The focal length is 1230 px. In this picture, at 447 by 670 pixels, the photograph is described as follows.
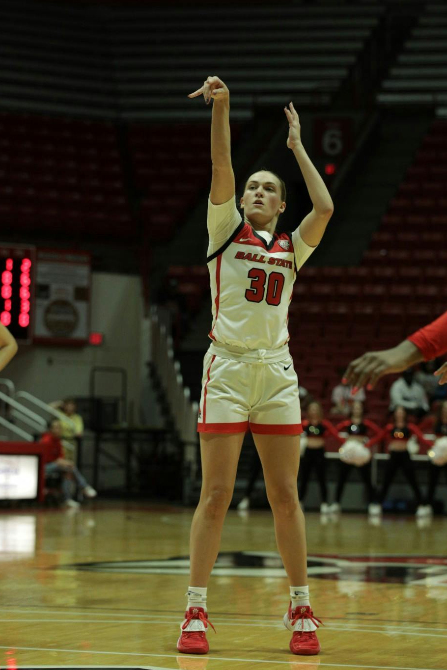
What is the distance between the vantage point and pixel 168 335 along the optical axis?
20464mm

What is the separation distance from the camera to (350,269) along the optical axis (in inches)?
834

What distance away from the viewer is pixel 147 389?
856 inches

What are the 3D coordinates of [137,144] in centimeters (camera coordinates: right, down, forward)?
(-176, -389, 2485)

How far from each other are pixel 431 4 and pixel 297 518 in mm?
22808

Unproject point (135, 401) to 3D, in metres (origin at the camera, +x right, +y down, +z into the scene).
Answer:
(-1.57, 1.19, 22.04)

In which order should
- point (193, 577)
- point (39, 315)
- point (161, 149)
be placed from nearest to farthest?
point (193, 577) → point (39, 315) → point (161, 149)

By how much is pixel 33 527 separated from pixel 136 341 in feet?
29.1

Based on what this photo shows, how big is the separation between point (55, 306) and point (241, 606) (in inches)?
555

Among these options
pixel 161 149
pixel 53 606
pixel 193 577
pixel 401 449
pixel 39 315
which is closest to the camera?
pixel 193 577

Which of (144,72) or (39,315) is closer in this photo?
(39,315)

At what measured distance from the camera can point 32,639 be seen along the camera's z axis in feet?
18.7

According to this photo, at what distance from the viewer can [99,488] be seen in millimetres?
20415

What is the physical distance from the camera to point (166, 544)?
11.5m

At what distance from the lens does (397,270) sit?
827 inches

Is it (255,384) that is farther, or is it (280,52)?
(280,52)

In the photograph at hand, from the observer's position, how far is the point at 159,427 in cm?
2060

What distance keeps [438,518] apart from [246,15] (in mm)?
14763

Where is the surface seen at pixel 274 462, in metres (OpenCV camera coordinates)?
(0.23, 0.57, 5.54)

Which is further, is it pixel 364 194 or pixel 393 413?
pixel 364 194

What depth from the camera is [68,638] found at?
5.77m

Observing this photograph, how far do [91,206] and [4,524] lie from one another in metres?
10.0

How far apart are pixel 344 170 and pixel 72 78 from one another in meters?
6.42
